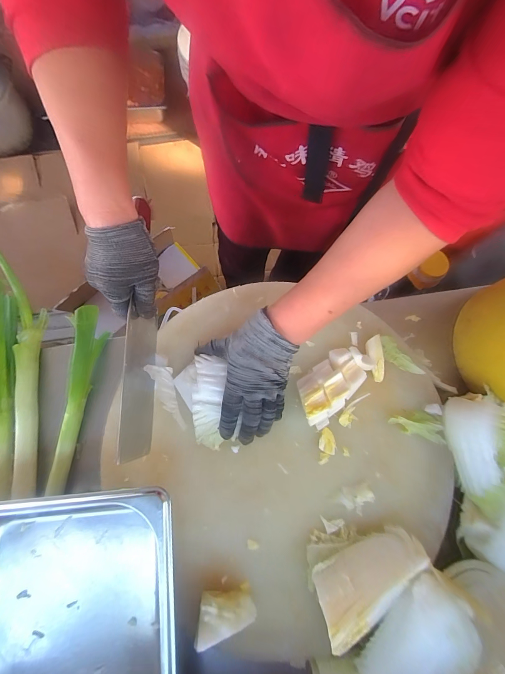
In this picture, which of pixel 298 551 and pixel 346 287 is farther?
pixel 298 551

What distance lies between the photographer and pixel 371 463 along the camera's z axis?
39.1 cm

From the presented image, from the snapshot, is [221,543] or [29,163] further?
[29,163]

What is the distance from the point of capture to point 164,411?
1.299 feet

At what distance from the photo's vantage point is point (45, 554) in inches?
14.26

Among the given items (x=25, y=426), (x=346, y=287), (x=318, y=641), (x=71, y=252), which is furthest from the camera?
(x=71, y=252)

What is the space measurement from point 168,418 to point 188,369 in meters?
0.071

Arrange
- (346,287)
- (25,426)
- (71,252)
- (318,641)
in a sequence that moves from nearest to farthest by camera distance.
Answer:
(346,287) → (318,641) → (25,426) → (71,252)

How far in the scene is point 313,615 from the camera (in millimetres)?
360

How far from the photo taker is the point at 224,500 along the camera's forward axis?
383 mm

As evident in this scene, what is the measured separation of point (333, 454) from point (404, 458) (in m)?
0.096

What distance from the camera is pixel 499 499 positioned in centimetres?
36.7

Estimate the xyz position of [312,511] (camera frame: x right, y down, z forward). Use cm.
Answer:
(7.8, 22.5, 38.1)

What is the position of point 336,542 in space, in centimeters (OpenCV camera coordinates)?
(10.6, 25.8, 37.0)

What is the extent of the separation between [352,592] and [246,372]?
0.259 m

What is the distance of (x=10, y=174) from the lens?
1.275 metres

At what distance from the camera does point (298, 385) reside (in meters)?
0.403

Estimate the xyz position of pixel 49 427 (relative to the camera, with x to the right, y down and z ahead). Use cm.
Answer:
(-28.9, 12.9, 42.1)

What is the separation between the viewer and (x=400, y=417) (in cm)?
39.4

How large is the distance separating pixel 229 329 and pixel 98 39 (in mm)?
326

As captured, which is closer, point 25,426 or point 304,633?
point 304,633

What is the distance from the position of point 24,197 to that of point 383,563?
1681mm

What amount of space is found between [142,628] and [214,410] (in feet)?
0.858
